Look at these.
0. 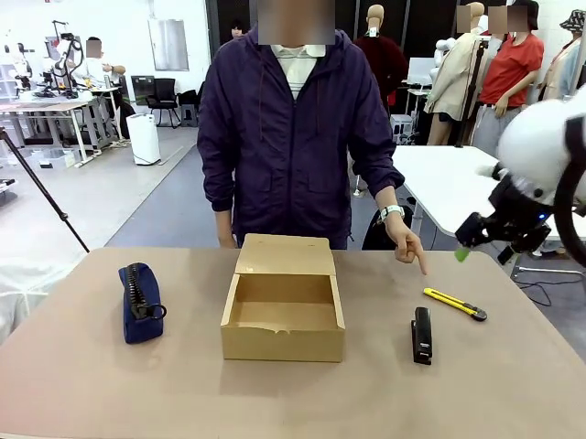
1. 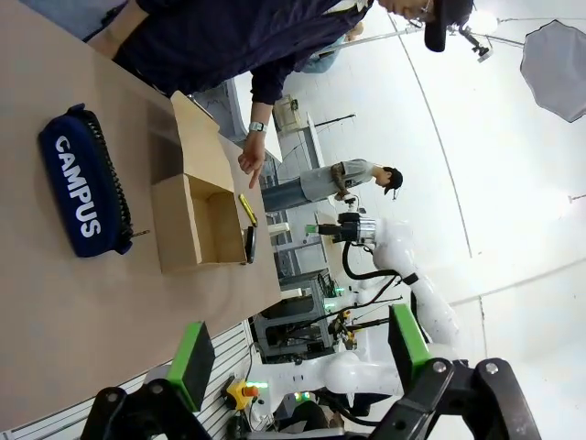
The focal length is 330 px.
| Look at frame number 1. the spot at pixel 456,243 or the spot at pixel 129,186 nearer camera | The spot at pixel 129,186 |
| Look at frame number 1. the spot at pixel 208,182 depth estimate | 2 ft |
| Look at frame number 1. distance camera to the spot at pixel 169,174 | 2 ft |
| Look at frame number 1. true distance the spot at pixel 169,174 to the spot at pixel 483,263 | 13 ft |
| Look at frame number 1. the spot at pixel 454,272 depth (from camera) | 13 ft |
